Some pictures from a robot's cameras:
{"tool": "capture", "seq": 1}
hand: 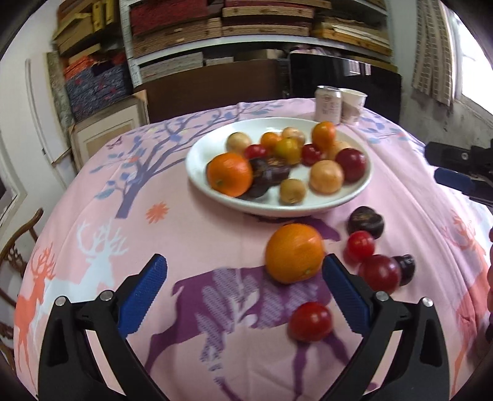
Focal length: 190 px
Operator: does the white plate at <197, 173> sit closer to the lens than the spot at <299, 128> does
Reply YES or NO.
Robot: YES
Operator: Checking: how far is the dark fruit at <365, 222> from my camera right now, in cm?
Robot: 15.4
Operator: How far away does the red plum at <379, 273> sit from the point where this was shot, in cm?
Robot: 10.4
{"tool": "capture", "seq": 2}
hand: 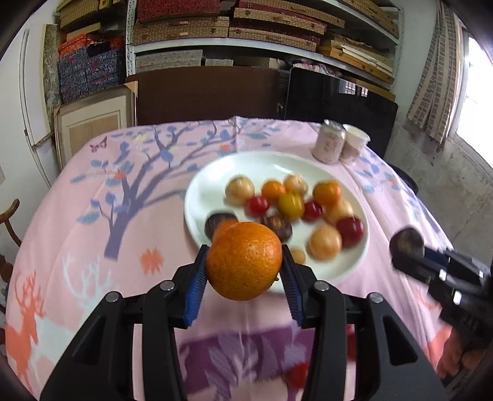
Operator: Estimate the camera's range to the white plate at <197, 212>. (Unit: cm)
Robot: 22.6
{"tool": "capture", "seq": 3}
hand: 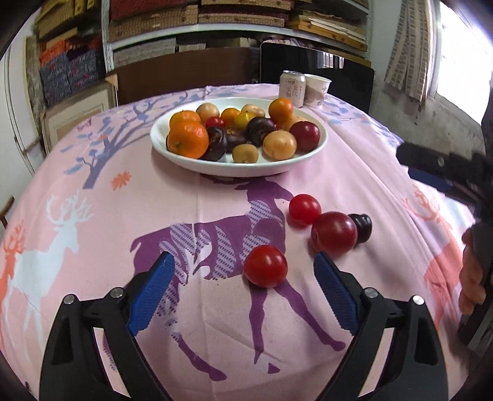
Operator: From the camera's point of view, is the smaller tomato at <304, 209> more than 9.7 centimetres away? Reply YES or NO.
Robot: YES
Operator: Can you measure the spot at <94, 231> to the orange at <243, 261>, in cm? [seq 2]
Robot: 24.8
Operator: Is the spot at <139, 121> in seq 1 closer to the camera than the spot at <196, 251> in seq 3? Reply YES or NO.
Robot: NO
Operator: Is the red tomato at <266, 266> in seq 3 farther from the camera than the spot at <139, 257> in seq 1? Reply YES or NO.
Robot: NO
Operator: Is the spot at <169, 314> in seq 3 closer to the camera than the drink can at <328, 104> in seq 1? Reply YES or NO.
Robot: YES
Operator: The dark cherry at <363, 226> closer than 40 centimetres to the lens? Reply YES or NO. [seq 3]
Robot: YES
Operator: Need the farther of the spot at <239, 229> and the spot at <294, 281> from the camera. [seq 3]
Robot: spot at <239, 229>
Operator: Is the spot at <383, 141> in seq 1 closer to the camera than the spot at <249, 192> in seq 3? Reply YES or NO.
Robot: NO
